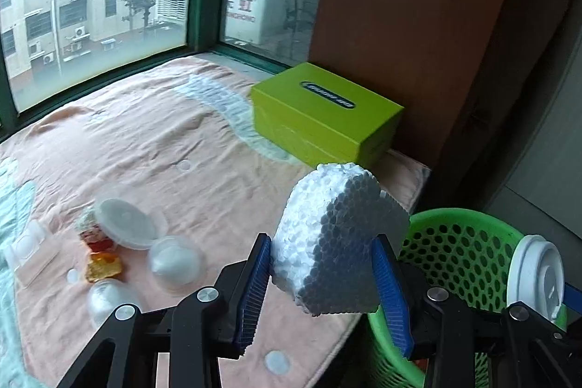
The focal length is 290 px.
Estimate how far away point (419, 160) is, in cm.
50.2
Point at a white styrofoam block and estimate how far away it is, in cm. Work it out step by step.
Location: (337, 209)
Opposite edges: (309, 313), (365, 170)
Span in the image = √((365 - 309)² + (313 - 170)²) = 154 px
Actual span ≈ 6.1 cm
Distance = focal length · actual span / span in the image = 290 · 6.1 / 154 = 11.5 cm
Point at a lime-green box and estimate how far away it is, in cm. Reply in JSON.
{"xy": [314, 112], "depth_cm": 39.5}
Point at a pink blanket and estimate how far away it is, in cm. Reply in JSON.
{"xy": [143, 131], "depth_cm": 43.8}
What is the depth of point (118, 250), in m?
0.264
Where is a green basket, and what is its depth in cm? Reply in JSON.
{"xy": [463, 251], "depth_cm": 38.5}
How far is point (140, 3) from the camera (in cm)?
55.6
